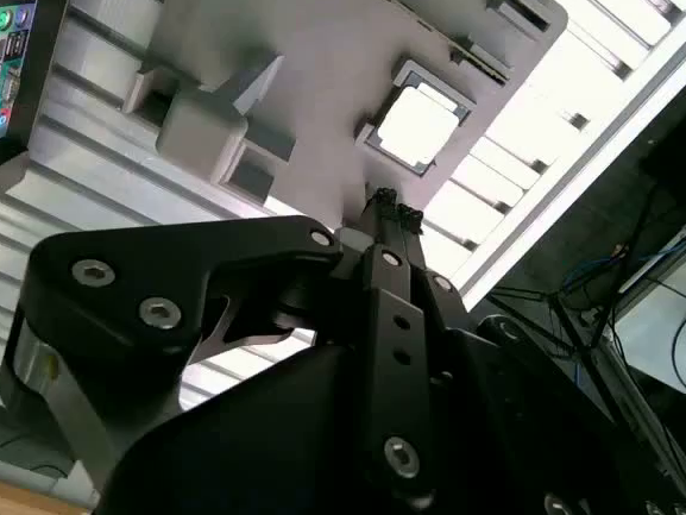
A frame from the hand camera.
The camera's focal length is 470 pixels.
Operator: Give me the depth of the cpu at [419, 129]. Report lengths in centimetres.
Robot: 30.9 cm
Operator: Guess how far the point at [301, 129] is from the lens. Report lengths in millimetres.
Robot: 327 mm
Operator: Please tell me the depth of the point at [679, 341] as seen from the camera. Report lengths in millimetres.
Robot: 1346 mm
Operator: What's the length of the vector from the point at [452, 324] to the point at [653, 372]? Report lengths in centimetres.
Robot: 163.3 cm
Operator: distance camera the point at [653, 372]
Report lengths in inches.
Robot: 55.7 in
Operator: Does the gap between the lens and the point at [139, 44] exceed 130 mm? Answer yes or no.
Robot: yes
